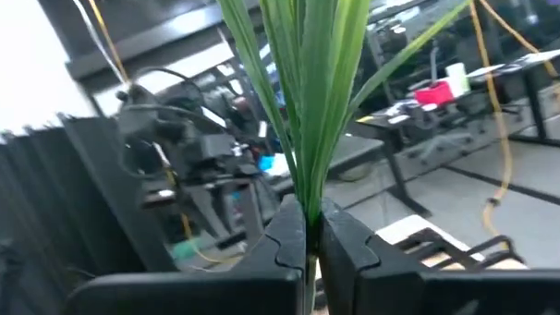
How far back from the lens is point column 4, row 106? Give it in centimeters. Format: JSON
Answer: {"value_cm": 233.8}
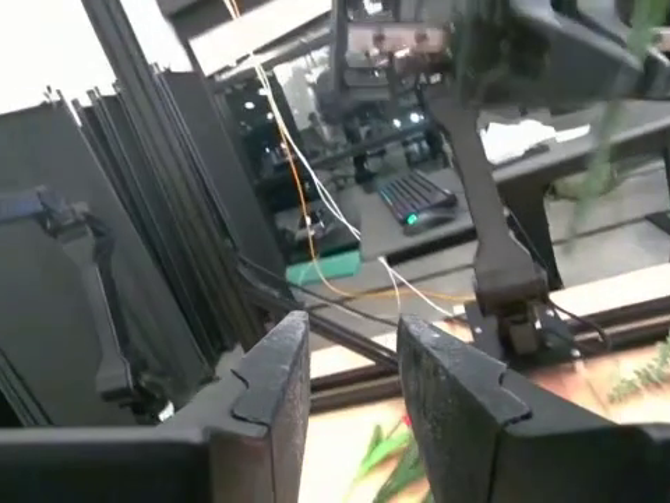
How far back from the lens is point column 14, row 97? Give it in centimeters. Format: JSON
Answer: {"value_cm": 211.1}
